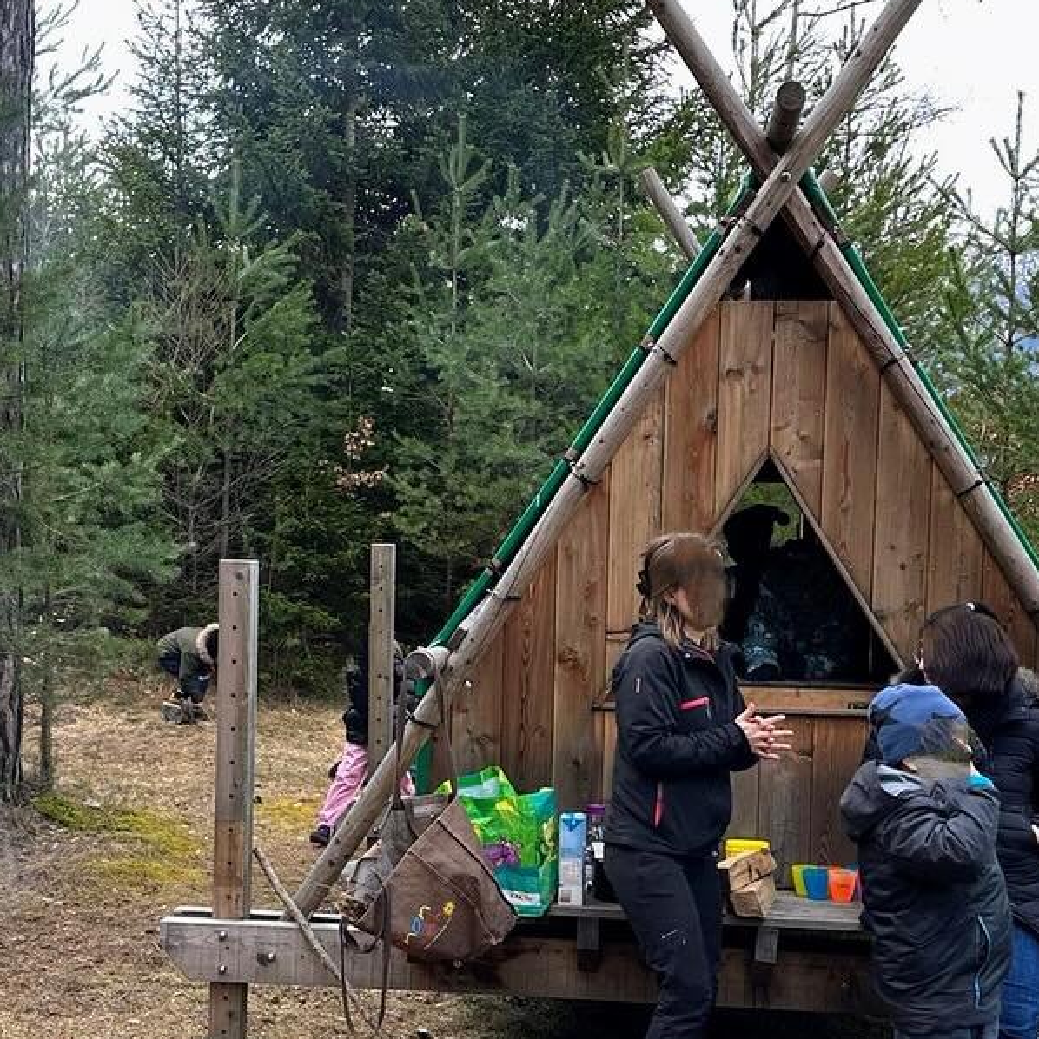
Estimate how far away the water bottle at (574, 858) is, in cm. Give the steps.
Edges: (573, 811), (572, 906)
Actual span ≈ 30.7 cm
Apparent span = sqrt((573 - 572)^2 + (906 - 811)^2) = 95 px
Focal length ≈ 1490 px
Depth = focal length * actual span / apparent span = 1490 * 30.7 / 95 = 481.5 cm
